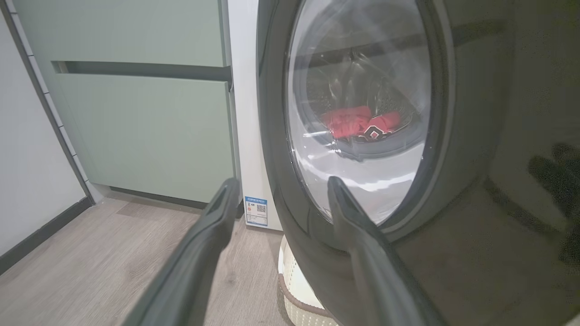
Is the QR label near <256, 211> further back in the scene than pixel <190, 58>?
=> Yes.
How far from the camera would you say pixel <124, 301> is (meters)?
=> 0.547 meters.
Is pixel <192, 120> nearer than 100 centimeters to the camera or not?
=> Yes.
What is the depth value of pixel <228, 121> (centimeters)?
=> It's about 56.6 centimeters away.
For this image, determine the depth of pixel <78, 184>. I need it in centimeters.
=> About 79.3 centimeters from the camera.
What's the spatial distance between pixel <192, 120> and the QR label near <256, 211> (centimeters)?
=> Looks like 32.5 centimeters.
